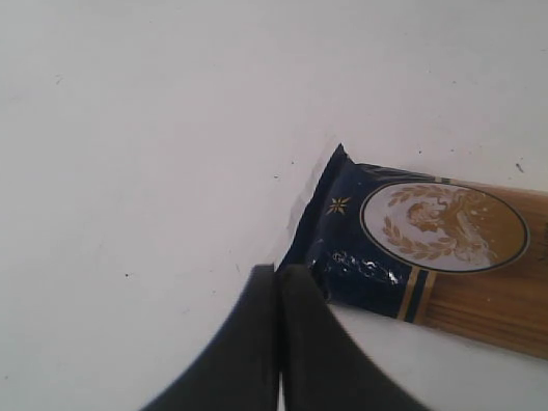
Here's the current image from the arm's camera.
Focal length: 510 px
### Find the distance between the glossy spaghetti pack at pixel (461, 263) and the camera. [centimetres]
22.5 cm

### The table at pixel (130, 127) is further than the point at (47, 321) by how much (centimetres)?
10.4 cm

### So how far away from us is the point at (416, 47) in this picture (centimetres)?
38.9 cm

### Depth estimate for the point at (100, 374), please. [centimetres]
25.7 cm

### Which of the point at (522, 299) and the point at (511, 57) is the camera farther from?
The point at (511, 57)

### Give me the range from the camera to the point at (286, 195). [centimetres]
31.0 cm

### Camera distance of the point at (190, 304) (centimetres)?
27.2 cm

